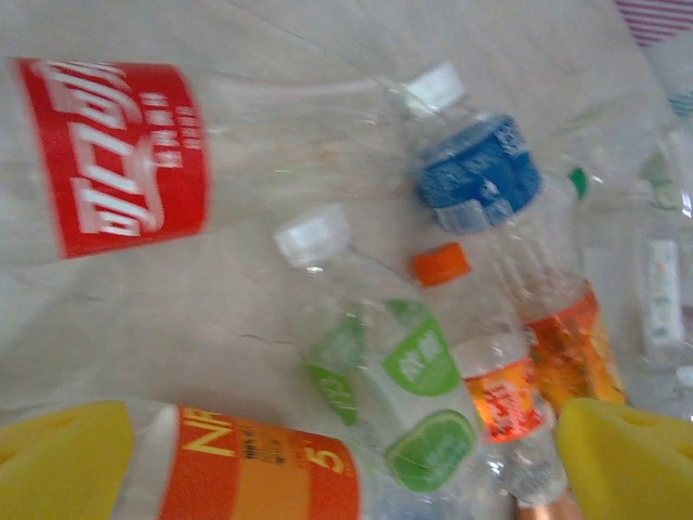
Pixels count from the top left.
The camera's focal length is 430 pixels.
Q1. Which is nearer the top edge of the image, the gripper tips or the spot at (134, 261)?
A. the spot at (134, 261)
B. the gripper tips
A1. A

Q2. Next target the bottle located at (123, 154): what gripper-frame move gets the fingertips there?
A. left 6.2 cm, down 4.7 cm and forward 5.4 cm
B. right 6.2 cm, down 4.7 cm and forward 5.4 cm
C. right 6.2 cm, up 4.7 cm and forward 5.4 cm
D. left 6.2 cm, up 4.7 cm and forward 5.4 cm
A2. D

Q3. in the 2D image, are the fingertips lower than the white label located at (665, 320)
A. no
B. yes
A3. B

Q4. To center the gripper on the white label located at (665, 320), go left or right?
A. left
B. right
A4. B

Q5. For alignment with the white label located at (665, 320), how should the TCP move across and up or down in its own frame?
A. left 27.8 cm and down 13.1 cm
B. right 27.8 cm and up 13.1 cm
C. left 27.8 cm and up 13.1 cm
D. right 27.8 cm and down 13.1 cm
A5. D

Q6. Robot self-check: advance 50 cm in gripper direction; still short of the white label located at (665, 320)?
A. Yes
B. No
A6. B

